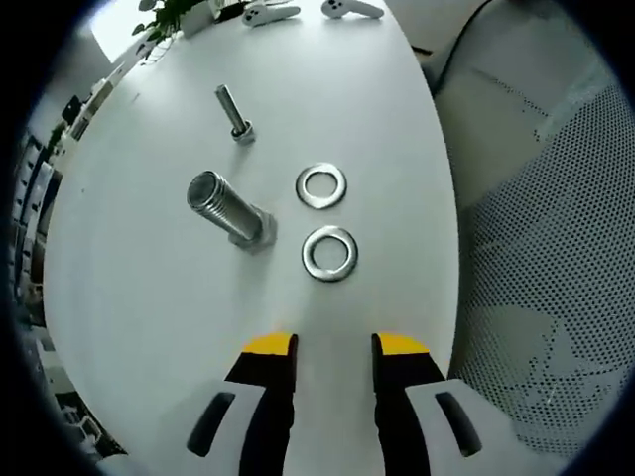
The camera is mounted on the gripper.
**Question:** Depth comparison between the spot at pixel <223, 180> and the spot at pixel <392, 180>: which is farther? Use a full sentence.
**Answer:** Of the pair the spot at pixel <223, 180> and the spot at pixel <392, 180>, the one farther out is the spot at pixel <392, 180>.

**Question:** How much distance separates the camera from the spot at pixel <209, 375>? Use a full sentence.
**Answer:** The range from the camera to the spot at pixel <209, 375> is 11.8 centimetres.

**Question:** Tell me how far into the scene the spot at pixel <346, 231> sits, measured from the camera. Use a full sentence.
**Answer:** The spot at pixel <346, 231> appears at a camera distance of 14.2 centimetres.

**Question:** How far are the spot at pixel <215, 251> and the spot at pixel <220, 239> from each other? Use a full sentence.
**Answer:** In the real scene, the spot at pixel <215, 251> and the spot at pixel <220, 239> are separated by 1.0 centimetres, point to point.

**Question:** I need the actual distance from the spot at pixel <223, 180> to the spot at pixel <209, 375>, not the on-screen one. Use a full sentence.
**Answer:** The actual distance between the spot at pixel <223, 180> and the spot at pixel <209, 375> is close to 14.4 centimetres.

**Question:** What depth does the camera see the spot at pixel <335, 329> at? Use a full sentence.
**Answer:** The spot at pixel <335, 329> is at a depth of 12.7 centimetres.

**Question:** Estimate the camera's range to the spot at pixel <215, 251>. Use a full sentence.
**Answer:** The spot at pixel <215, 251> has a depth from the camera of 14.1 centimetres.

